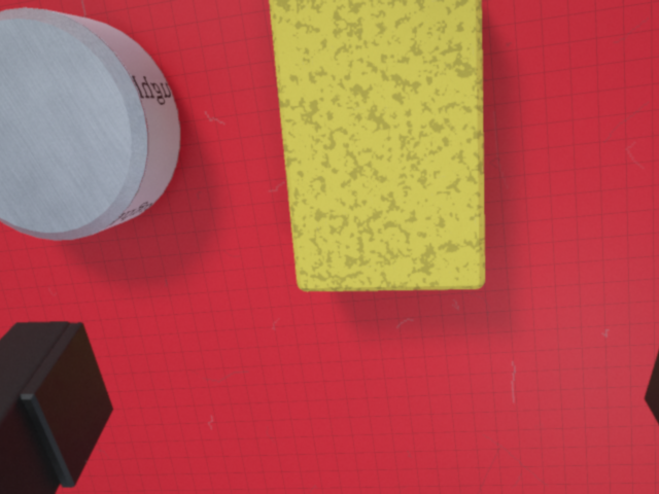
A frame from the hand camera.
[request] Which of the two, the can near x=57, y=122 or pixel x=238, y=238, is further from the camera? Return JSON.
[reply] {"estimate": "pixel x=238, y=238"}
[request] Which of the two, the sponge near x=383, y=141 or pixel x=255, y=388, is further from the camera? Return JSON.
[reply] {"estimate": "pixel x=255, y=388"}
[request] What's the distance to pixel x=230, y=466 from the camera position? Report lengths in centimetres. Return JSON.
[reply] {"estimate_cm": 28.1}
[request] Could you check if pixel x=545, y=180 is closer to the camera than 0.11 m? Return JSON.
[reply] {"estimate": false}
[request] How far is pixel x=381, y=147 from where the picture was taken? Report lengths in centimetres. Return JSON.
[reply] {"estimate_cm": 19.4}
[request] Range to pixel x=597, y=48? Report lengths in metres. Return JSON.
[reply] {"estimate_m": 0.202}
